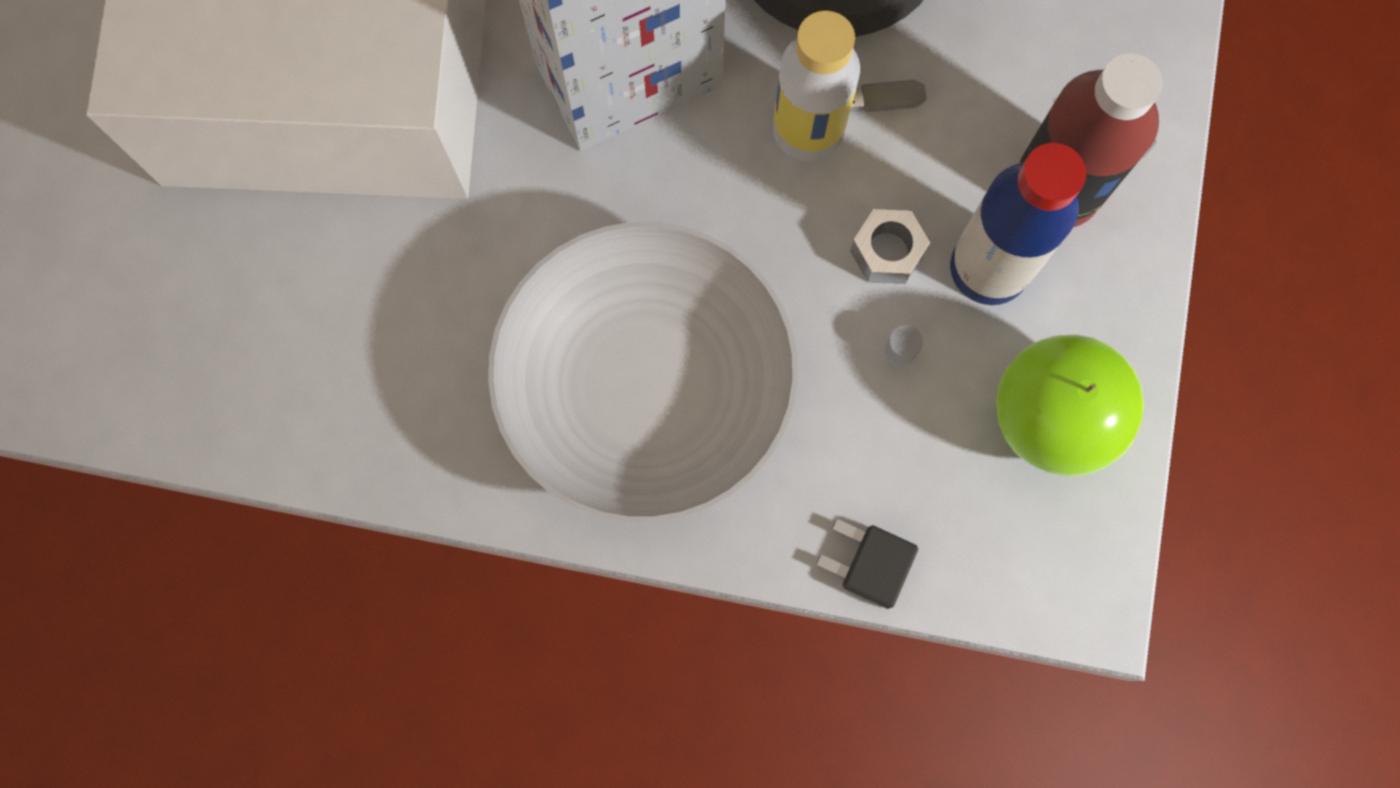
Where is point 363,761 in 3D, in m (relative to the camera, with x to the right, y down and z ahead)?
(-0.403, 0.440, 1.546)

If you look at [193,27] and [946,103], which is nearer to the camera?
[193,27]

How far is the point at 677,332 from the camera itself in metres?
0.755

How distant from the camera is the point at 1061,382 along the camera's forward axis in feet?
2.230

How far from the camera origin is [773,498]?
73.7 centimetres

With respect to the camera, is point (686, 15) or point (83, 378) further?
point (83, 378)

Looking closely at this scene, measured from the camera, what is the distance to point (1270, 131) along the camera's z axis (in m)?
1.730

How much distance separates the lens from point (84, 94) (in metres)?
0.793

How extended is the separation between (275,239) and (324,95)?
0.401 feet

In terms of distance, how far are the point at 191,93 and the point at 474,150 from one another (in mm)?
166

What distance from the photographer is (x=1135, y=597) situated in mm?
724

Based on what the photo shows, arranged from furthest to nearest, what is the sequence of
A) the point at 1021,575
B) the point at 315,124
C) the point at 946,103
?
the point at 946,103, the point at 1021,575, the point at 315,124

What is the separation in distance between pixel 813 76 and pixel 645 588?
99.7 cm

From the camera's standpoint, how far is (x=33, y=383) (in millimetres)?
752

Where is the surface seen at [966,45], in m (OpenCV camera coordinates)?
(0.165, -0.216, 0.801)

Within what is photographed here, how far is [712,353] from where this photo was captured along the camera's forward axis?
751mm

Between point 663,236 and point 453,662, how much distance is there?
97.5cm
